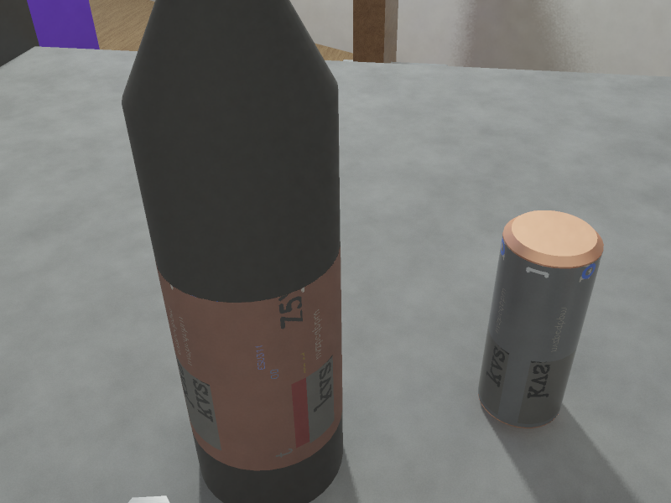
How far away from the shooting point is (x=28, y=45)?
1.03 meters

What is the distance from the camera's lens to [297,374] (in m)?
0.31

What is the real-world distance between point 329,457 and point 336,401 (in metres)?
0.04

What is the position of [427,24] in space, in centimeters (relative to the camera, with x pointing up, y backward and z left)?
(103.3, -299.3, -41.8)

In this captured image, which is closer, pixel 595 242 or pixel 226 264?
pixel 226 264

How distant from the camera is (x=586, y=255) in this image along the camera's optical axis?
341 mm

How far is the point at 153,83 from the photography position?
0.788 ft

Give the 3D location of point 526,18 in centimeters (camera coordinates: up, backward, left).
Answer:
(94.9, -268.0, -77.8)

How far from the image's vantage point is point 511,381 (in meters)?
0.39

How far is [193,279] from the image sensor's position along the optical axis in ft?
0.91

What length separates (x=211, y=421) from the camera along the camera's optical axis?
0.33m

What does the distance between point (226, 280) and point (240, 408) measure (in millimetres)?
79

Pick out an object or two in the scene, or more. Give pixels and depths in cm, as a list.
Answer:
- can (537, 315): 35.9 cm

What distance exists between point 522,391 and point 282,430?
0.15 meters

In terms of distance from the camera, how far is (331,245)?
0.29 metres

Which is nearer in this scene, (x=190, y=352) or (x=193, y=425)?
(x=190, y=352)

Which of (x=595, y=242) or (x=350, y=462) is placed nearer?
(x=595, y=242)

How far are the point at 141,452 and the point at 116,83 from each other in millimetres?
647
